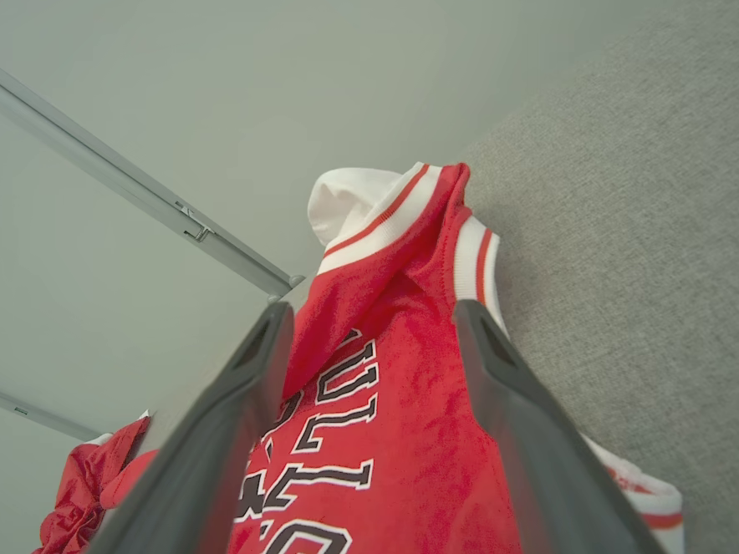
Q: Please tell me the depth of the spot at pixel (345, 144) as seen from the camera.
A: approximately 620 millimetres
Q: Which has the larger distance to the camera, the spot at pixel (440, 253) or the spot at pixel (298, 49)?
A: the spot at pixel (298, 49)
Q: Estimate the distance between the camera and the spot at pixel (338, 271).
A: approximately 193 millimetres
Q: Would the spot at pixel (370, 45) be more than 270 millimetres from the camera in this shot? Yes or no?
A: yes
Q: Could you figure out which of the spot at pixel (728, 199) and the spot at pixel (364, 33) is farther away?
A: the spot at pixel (364, 33)
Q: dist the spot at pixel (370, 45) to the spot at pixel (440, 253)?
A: approximately 458 millimetres
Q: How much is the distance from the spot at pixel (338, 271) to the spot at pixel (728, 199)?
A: approximately 154 millimetres
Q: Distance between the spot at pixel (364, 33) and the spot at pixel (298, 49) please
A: approximately 87 millimetres
